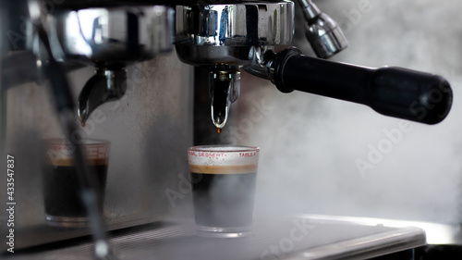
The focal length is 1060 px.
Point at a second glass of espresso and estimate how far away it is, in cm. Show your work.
Pixel: (224, 189)
Edge pixels: (222, 145), (224, 237)
Apparent size = sqrt((224 - 222)^2 + (237 - 145)^2) = 92 px
Actual size ≈ 6.5 cm
Depth = focal length * actual size / apparent size = 1060 * 6.5 / 92 = 74.9 cm
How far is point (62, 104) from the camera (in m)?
0.608
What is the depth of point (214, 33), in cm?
66.7
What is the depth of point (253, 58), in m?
0.677
